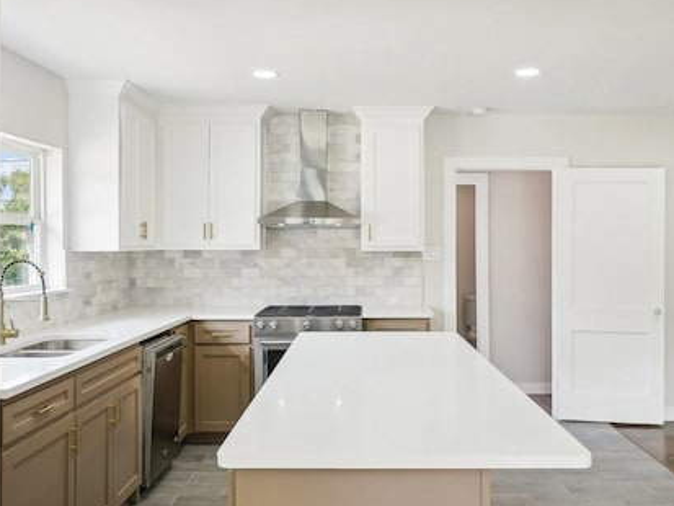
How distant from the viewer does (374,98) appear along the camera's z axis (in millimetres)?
4229

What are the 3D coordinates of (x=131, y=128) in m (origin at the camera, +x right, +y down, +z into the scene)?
(-1.35, -0.83, 4.16)

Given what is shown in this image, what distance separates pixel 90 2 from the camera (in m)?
2.67

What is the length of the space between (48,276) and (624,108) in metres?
4.12

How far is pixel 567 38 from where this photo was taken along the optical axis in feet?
9.66

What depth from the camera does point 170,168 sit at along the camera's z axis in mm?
4558

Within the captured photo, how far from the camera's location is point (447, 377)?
2.13 m

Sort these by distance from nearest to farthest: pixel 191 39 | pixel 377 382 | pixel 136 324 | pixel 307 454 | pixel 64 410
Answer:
pixel 307 454, pixel 377 382, pixel 64 410, pixel 191 39, pixel 136 324

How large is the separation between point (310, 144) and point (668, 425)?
11.5 feet

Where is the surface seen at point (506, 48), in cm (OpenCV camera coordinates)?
(88, -106, 310)

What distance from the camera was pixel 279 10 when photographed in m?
2.68

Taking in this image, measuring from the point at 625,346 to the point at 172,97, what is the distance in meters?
3.80

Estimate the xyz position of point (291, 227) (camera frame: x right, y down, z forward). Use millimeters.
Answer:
(-350, -197, 4803)

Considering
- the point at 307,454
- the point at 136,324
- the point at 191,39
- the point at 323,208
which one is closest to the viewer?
the point at 307,454

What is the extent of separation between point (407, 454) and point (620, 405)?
12.5ft

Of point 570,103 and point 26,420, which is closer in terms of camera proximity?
point 26,420

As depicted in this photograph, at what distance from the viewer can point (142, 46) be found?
127 inches

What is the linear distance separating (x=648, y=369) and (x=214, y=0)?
3.97 m

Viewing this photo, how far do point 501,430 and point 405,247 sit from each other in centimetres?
303

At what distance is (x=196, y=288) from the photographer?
4.84 metres

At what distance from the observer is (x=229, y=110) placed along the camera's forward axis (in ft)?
14.8

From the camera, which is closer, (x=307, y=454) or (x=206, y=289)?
(x=307, y=454)

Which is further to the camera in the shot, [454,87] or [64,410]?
[454,87]
